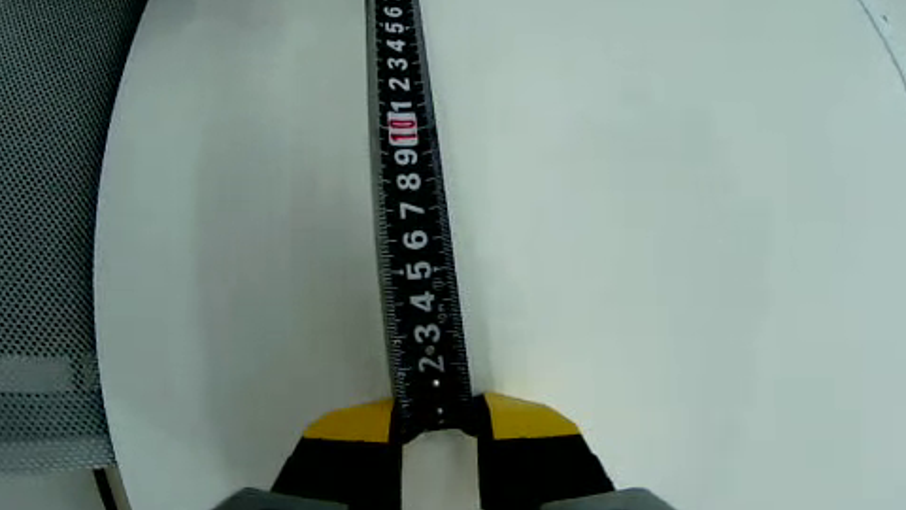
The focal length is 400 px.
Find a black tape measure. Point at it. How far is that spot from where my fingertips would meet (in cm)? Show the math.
Where the fingertips would meet: at (457, 392), depth ≈ 12.5 cm
Black tape measure: at (421, 301), depth ≈ 11.7 cm
Ahead = object depth - fingertip depth = 11.7 - 12.5 = -0.8 cm
Right of the fingertips ≈ -1.1 cm
Down from the fingertips ≈ -3.4 cm
Distance = √(ahead² + right² + down²) = √((-0.8)² + (-1.1)² + (-3.4)²) = 3.7 cm
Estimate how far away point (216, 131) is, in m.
0.160
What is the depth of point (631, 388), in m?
0.122
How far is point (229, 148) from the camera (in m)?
0.157
